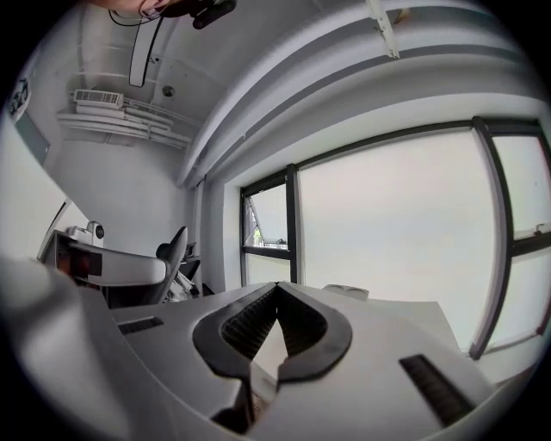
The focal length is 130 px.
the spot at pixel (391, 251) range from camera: 70.6 cm
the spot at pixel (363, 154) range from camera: 85.7 cm
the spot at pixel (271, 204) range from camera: 160.3 cm
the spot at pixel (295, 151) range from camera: 100.8 cm
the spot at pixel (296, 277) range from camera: 111.6 cm
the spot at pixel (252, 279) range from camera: 168.1 cm
